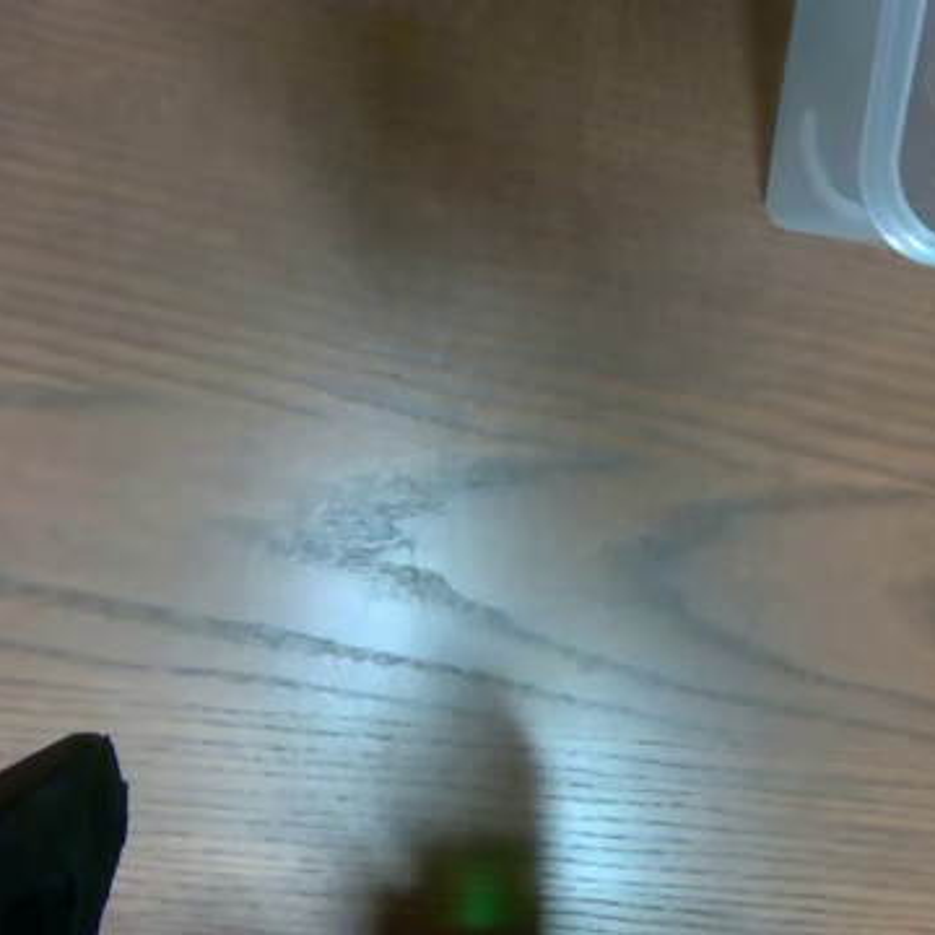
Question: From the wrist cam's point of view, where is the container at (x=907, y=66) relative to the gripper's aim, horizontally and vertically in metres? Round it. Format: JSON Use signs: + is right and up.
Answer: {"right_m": 0.06, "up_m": 0.07}

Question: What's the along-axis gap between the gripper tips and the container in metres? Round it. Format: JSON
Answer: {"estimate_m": 0.11}

